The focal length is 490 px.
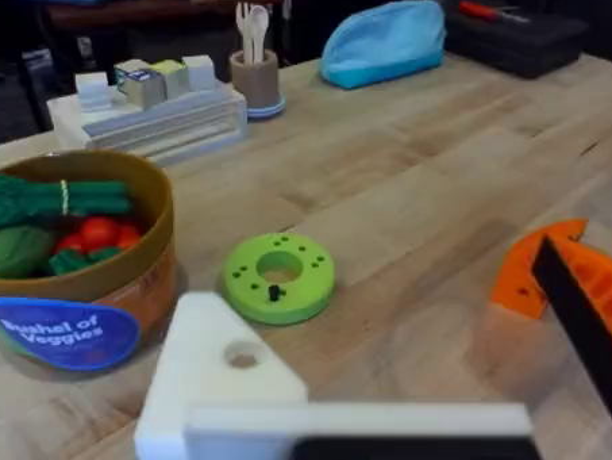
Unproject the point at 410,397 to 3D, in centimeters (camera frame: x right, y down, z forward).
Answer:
(6.8, 11.0, 32.3)

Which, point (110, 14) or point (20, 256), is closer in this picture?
point (20, 256)

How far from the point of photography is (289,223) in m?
0.461

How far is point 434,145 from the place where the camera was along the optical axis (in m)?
0.590

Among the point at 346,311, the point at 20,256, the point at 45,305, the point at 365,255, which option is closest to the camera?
the point at 45,305

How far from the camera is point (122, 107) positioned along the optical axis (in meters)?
0.519

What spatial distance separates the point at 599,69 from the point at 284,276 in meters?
0.715

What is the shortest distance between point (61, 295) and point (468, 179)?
1.370ft

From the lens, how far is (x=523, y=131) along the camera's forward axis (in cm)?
62.7

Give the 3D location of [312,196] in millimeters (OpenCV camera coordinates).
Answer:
(7, -33, 497)

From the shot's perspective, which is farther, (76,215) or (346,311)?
(346,311)

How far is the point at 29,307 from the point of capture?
0.267 meters

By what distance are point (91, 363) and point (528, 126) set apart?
1.897ft

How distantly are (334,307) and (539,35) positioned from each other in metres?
0.603

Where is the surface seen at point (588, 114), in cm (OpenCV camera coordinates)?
(38.6, -15.8, 67.5)

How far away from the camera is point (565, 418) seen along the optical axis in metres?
0.315

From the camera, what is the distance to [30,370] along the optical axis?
1.074 ft

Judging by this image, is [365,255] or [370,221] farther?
[370,221]

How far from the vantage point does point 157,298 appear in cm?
32.3

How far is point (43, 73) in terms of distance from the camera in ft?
8.696

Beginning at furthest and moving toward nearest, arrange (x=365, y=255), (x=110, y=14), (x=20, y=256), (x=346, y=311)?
(x=110, y=14) → (x=365, y=255) → (x=346, y=311) → (x=20, y=256)

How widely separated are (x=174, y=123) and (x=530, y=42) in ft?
1.774

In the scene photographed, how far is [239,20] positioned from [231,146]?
0.167 metres
